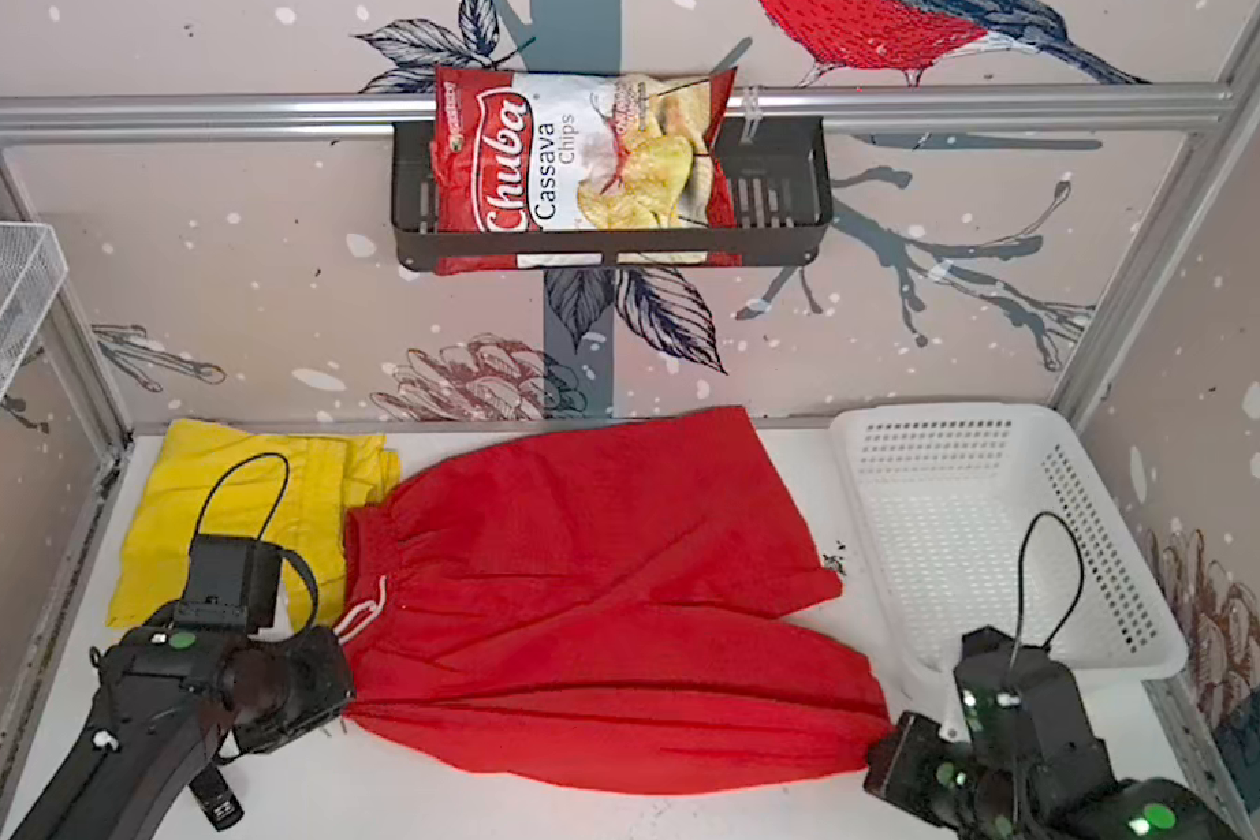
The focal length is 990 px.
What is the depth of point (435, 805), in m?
0.912
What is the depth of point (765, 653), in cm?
92.3
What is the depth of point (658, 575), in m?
1.088
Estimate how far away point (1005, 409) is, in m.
1.121
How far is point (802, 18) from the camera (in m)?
0.933
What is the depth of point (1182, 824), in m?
0.541
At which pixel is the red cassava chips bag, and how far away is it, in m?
(517, 153), 0.909 m
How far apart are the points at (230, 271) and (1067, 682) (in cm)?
90.8
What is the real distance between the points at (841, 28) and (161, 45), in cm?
63.8
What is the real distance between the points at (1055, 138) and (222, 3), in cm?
83.8
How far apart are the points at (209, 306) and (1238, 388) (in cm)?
108.8
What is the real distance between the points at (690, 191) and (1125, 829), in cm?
62.0
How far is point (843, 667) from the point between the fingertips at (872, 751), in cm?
13.7
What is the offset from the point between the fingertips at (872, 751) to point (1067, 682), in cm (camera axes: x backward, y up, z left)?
21.4, 9.4, -4.5
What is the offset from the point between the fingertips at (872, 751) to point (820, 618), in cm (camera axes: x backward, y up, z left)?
-24.6, 8.2, -2.8
